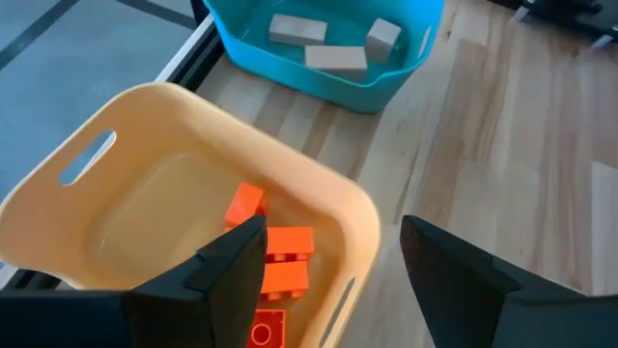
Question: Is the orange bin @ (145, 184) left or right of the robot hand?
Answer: left

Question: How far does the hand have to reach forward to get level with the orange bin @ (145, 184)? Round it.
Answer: 15 cm

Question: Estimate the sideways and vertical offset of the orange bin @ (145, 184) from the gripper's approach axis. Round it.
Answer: 15 cm to the left; 4 cm down

